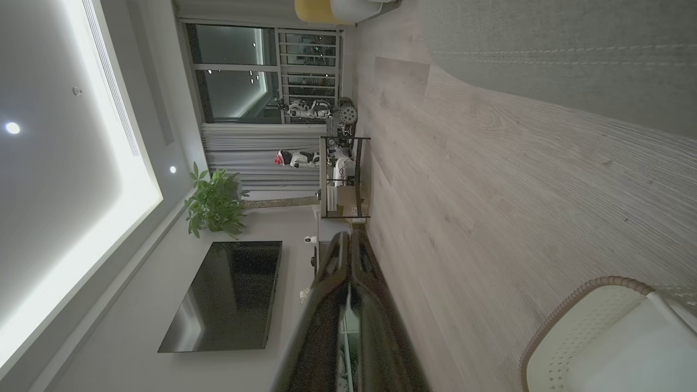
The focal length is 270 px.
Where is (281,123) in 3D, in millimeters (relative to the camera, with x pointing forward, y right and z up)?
(4092, -999, 1103)

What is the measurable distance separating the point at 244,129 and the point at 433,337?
142.07 inches

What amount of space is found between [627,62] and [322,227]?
250.3 centimetres

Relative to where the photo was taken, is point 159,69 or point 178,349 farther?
point 159,69

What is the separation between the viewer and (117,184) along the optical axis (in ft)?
9.916

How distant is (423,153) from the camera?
1.295m

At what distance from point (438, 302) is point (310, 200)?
2.313m

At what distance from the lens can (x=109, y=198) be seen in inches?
114.11

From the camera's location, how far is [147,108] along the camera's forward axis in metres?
3.452

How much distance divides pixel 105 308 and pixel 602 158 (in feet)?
10.823

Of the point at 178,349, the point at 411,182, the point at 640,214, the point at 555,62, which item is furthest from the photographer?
the point at 178,349

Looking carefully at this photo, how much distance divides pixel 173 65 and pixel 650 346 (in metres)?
4.581

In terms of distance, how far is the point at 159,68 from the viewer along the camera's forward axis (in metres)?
3.520

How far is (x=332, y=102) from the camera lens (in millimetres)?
3641

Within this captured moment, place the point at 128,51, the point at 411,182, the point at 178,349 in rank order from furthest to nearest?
the point at 128,51, the point at 178,349, the point at 411,182

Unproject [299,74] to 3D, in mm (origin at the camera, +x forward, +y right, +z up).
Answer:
(3828, -683, 1729)

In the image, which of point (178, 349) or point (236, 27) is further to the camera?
point (236, 27)

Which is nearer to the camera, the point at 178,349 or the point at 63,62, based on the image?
the point at 178,349

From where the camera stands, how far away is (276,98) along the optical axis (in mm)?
4030

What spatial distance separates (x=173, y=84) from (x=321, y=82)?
6.545 feet

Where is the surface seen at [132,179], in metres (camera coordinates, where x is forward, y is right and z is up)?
(3.240, -2.605, 0.202)

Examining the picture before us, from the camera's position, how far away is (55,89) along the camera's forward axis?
2.333 m

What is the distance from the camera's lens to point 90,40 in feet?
8.615
